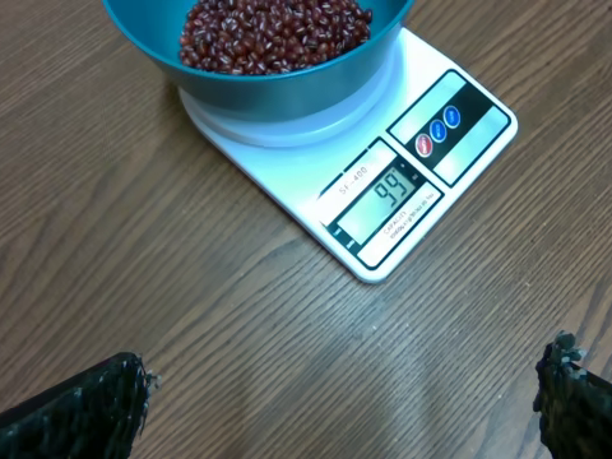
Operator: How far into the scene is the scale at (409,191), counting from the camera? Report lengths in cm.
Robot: 25.1 cm
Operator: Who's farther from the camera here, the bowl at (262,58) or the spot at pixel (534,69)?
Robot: The spot at pixel (534,69)
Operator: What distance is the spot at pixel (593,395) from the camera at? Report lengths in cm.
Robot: 7.2 cm
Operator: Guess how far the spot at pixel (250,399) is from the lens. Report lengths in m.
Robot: 0.239 m
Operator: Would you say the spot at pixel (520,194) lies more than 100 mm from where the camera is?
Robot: Yes
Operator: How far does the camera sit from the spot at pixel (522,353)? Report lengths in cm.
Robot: 23.0 cm
